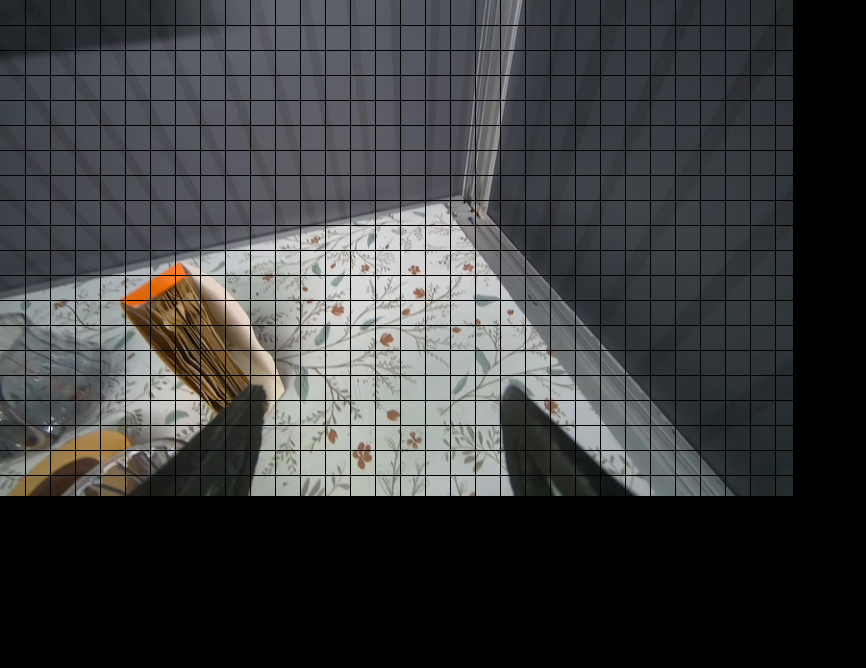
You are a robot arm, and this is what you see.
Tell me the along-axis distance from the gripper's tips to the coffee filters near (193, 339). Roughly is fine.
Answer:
12 cm
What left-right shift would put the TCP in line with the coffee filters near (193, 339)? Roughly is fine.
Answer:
16 cm left
